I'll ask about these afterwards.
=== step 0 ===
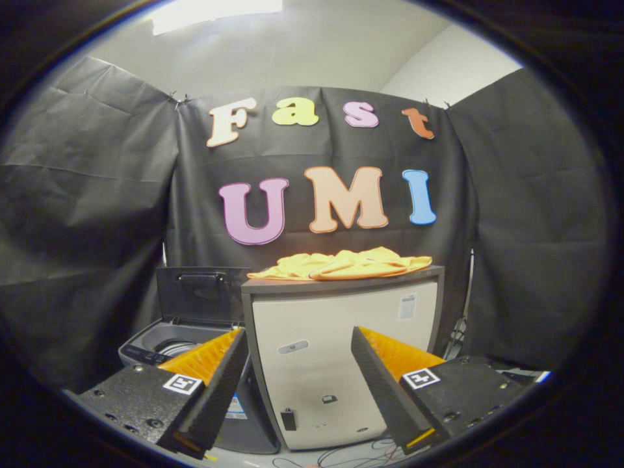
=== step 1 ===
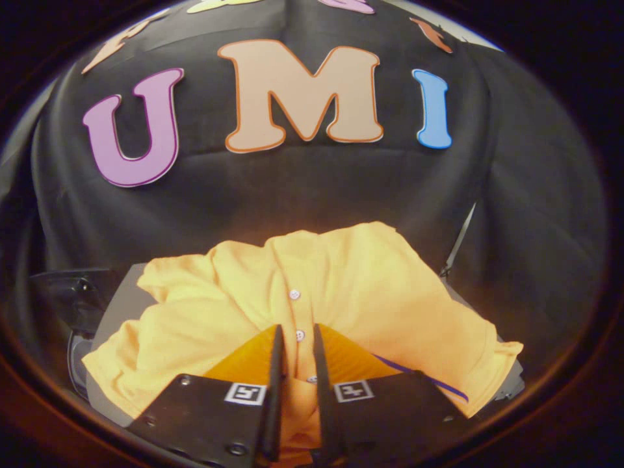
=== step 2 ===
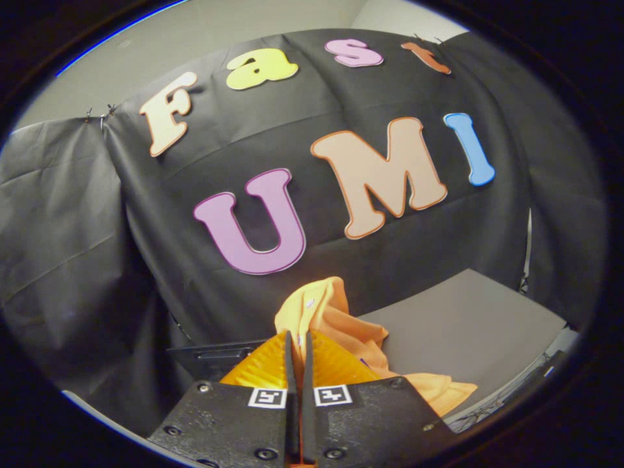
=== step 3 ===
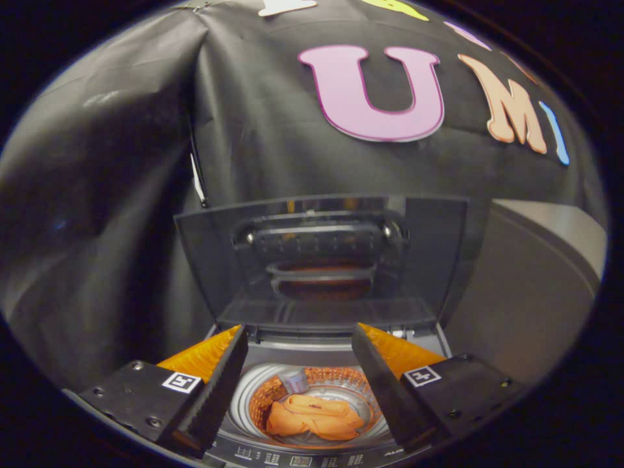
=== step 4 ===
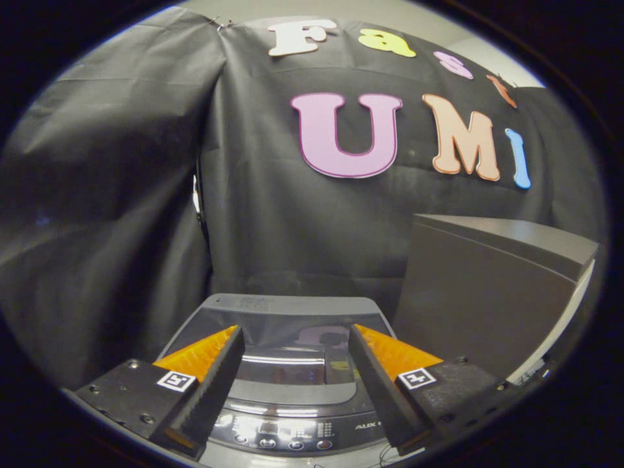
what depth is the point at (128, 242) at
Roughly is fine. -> The z-distance from the camera to the point at (128, 242) is 29 centimeters.
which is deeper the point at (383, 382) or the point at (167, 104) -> In terms of distance to the camera, between the point at (383, 382) and the point at (167, 104) the larger belongs to the point at (167, 104).
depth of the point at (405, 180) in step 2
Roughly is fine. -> From where the picture was taken, the point at (405, 180) in step 2 is about 51 centimeters away.
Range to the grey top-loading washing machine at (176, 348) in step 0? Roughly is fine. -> Looking through the camera, the grey top-loading washing machine at (176, 348) in step 0 is about 46 centimeters away.
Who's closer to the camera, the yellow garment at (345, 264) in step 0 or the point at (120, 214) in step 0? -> When the yellow garment at (345, 264) in step 0 and the point at (120, 214) in step 0 are compared by distance to the camera, the closer is the yellow garment at (345, 264) in step 0.
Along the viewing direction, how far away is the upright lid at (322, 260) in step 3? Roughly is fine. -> Relative to the camera, the upright lid at (322, 260) in step 3 sits at a depth of 25 centimeters.
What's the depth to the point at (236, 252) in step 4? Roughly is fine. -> From the lens, the point at (236, 252) in step 4 is about 53 centimeters away.
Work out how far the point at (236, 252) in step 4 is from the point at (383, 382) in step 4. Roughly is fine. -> The vector from the point at (236, 252) in step 4 to the point at (383, 382) in step 4 has a length of 51 centimeters.
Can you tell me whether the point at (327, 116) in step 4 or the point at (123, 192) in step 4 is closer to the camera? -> Out of the point at (327, 116) in step 4 and the point at (123, 192) in step 4, closest to the camera is the point at (123, 192) in step 4.
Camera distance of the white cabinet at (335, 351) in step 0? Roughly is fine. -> In camera coordinates, the white cabinet at (335, 351) in step 0 has a depth of 34 centimeters.
